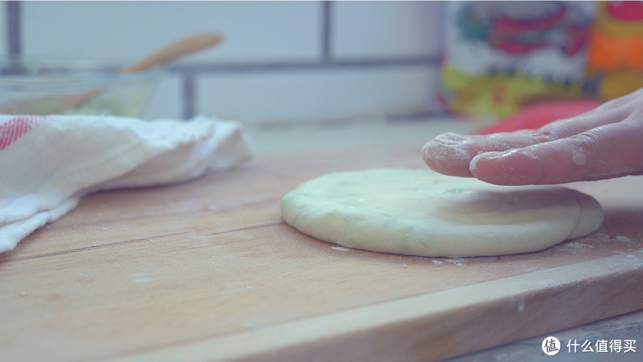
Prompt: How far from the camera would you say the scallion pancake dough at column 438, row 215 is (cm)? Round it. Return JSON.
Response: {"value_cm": 32}

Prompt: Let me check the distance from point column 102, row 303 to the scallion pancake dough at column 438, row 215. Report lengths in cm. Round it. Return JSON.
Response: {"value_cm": 13}

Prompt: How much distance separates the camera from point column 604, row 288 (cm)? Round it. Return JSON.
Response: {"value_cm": 29}

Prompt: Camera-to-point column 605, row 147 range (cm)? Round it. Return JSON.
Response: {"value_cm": 32}

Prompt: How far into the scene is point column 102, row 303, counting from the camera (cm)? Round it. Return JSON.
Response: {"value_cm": 28}

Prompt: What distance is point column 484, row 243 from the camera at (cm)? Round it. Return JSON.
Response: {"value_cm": 31}

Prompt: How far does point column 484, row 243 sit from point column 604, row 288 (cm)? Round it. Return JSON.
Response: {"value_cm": 4}

